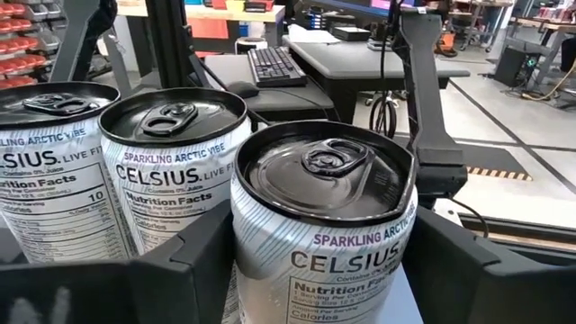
how far from the black pull-tab lid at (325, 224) are the gripper tips right now
No need to be exact. Don't use digits. -> thirty-nine millimetres
